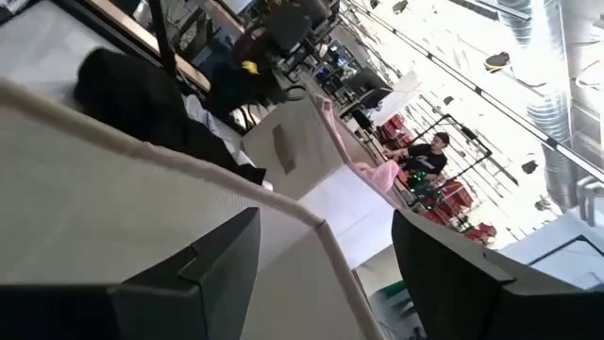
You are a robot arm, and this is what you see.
How far off is the black cloth at (x=126, y=93) from the hand's fingertips? Measure in centimeters. Tell me briefly.
Answer: Right now, the black cloth at (x=126, y=93) is 39.8 centimeters from the gripper tips.
